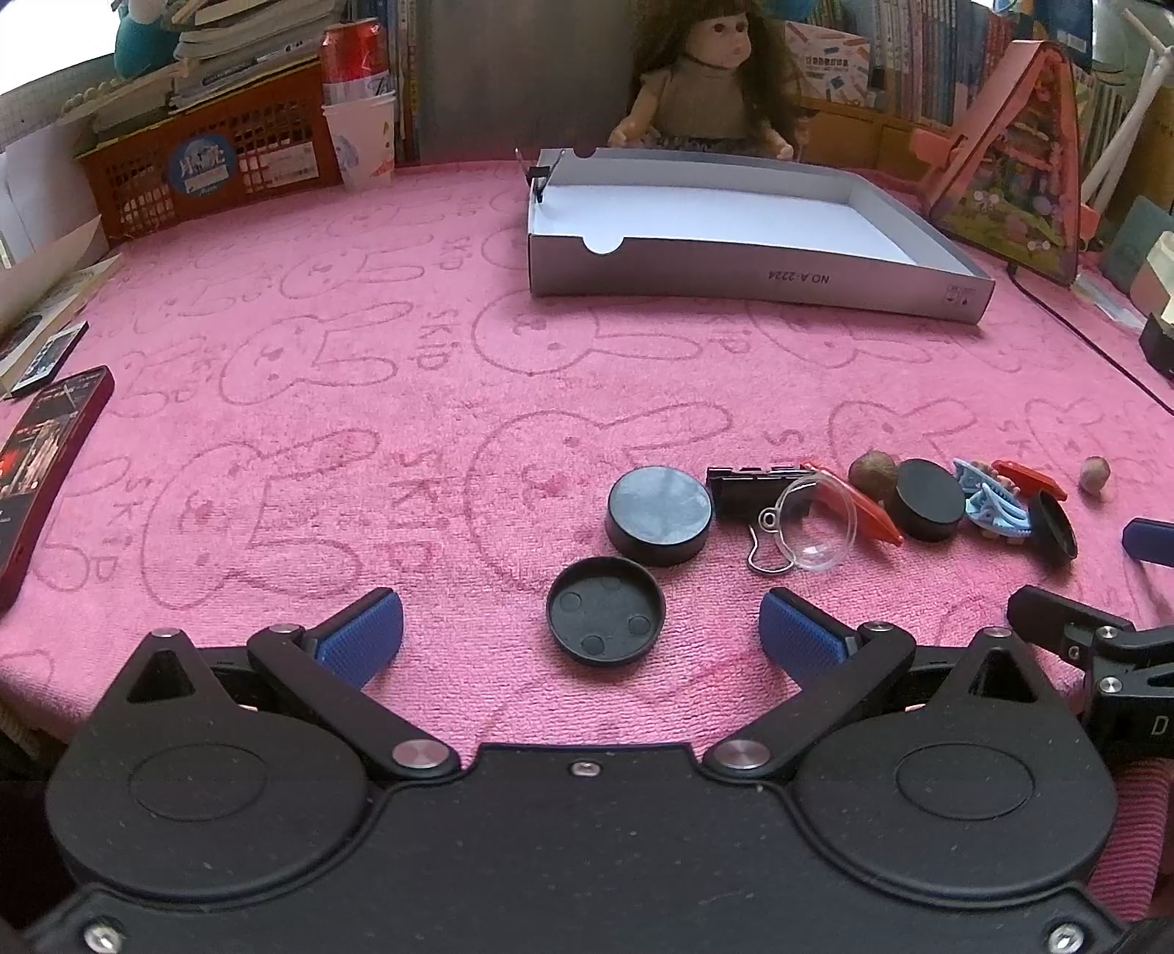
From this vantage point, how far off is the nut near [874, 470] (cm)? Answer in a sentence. The distance between the lens and the nut near [874, 470] is 17.5 cm.
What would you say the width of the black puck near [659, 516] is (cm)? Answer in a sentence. A gripper closing on the black puck near [659, 516] needs an opening of about 3.4 cm.
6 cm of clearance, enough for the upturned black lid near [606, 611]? yep
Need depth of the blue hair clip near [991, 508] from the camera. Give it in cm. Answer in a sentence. Relative to the camera, the blue hair clip near [991, 508] sits at a depth of 16.8 cm.
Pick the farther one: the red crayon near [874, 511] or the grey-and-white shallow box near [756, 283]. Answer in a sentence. Depth comparison of the red crayon near [874, 511] and the grey-and-white shallow box near [756, 283]: the farther is the grey-and-white shallow box.
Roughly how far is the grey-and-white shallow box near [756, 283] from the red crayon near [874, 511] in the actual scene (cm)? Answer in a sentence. In the real scene, the grey-and-white shallow box near [756, 283] and the red crayon near [874, 511] are separated by 16.1 cm, point to point.
